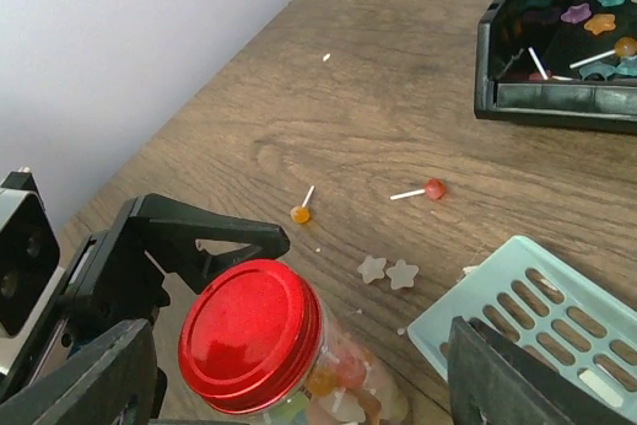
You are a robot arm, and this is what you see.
Q1. Which way should the camera turn, right or left, for the teal scoop at x=552, y=327 to leave the frame before whatever is at the centre of the current view does?
A1. Left.

Q2. To decrease the gap between the teal scoop at x=552, y=327 and the red lid at x=249, y=334 by moving only the teal scoop at x=552, y=327, do I sweep it left or right in the image?
A2. Left.

